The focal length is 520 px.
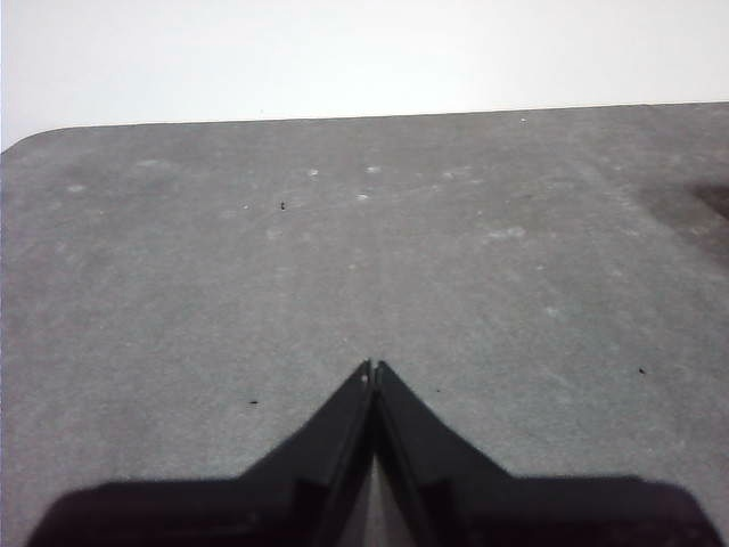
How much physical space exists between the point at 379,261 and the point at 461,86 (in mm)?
404

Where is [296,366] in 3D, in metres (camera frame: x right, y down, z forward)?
(-0.044, 0.053, 0.298)

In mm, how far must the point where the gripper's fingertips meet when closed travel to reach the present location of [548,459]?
150

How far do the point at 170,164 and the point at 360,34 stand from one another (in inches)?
11.26

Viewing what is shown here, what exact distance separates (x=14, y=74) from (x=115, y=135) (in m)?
0.142

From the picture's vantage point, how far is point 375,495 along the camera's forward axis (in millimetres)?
228

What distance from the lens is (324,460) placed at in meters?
0.084

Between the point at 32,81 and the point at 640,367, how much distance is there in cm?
72.9

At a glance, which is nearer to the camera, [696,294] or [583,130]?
[696,294]

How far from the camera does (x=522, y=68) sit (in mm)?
691

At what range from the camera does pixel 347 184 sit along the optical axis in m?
0.518

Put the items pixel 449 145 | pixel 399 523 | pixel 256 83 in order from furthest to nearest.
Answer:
pixel 256 83, pixel 449 145, pixel 399 523

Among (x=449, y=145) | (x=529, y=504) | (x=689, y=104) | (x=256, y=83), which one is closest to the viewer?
(x=529, y=504)

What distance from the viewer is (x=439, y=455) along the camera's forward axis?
0.279 ft

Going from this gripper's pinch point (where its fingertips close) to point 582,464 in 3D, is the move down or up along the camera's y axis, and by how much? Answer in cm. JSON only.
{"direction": "down", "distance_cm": 6.1}

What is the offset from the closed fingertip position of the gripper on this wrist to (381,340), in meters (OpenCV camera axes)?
(0.005, 0.014, 0.184)

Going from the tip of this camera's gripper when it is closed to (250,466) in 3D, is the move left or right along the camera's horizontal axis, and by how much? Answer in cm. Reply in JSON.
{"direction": "left", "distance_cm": 5.7}

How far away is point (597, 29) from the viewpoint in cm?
67.2

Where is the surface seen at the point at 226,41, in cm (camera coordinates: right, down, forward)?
(-18.0, -28.6, 63.8)

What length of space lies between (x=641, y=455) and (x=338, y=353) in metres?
0.164

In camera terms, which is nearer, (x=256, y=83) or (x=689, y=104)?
(x=256, y=83)

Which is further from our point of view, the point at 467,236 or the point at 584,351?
the point at 467,236

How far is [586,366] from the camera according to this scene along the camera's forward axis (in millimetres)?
295

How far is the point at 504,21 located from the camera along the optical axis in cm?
65.6

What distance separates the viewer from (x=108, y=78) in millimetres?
647

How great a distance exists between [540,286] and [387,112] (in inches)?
16.65

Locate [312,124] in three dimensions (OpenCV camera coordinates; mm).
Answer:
(-79, -195, 674)
